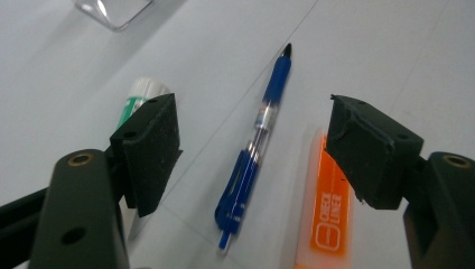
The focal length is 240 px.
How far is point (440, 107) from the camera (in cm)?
17.0
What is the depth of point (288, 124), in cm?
16.6
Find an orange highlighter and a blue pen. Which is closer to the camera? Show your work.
Orange highlighter: pixel (327, 219), depth ≈ 12.8 cm
Blue pen: pixel (254, 151), depth ≈ 15.1 cm
Compare the depths: 12.8 < 15.1
Closer: orange highlighter
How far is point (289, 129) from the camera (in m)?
0.165
